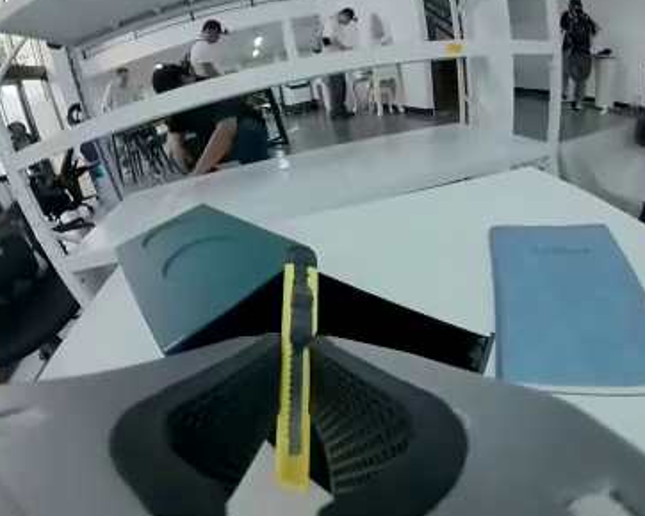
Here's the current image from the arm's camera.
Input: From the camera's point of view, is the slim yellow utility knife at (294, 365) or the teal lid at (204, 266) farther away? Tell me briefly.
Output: That would be the teal lid.
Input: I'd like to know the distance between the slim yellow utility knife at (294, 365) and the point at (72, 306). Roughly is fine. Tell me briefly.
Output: 61 inches
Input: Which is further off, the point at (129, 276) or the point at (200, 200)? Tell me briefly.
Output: Looks like the point at (200, 200).
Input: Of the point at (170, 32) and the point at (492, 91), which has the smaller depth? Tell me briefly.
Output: The closer one is the point at (492, 91).
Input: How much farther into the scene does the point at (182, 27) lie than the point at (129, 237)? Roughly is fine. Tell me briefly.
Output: Just about 125 inches.
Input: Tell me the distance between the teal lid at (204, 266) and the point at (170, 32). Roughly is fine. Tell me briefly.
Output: 264 inches or so.
